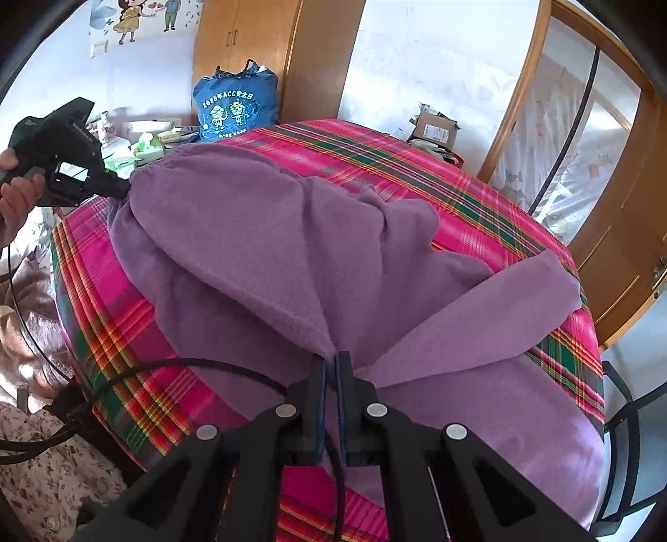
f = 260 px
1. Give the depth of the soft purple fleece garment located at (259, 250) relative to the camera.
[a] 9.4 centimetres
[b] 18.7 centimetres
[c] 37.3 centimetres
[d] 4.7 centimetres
b
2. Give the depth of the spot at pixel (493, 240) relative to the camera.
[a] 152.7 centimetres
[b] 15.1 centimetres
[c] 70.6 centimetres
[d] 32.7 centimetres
d
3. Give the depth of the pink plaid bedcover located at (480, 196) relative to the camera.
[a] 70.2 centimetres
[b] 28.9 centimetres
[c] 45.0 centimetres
c
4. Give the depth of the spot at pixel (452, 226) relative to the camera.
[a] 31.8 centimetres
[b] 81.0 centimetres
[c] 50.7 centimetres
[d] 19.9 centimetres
a
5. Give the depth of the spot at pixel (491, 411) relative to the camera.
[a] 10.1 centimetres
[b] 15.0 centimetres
b
